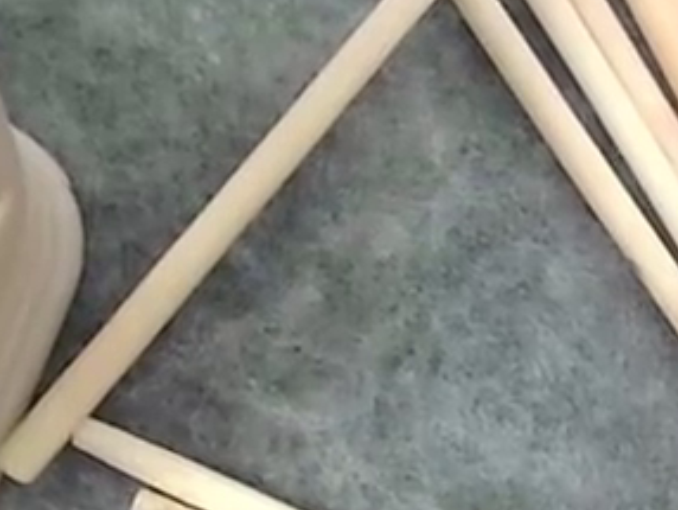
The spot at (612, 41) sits 17.0 cm from the camera.
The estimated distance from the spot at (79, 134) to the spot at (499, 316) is 6.6 cm.
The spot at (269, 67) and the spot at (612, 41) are 5.4 cm apart.
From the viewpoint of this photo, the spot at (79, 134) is 16.6 cm away.
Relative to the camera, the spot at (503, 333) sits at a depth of 15.8 cm.
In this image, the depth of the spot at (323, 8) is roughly 17.4 cm.
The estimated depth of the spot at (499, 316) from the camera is 15.9 cm.
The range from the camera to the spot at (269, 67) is 17.0 cm.
